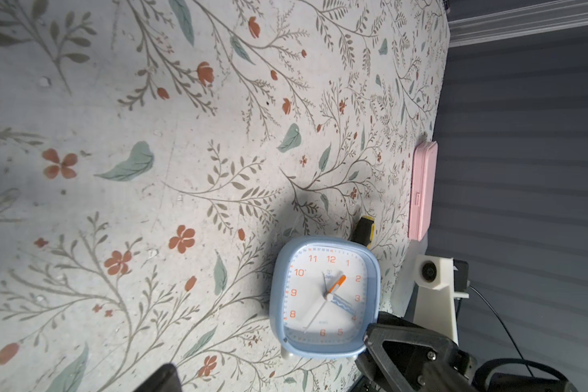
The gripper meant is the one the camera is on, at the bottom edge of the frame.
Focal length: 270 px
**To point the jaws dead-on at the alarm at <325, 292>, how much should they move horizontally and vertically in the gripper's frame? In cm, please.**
2.2 to the right; 6.0 down

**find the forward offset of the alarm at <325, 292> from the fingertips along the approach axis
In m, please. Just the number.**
0.112

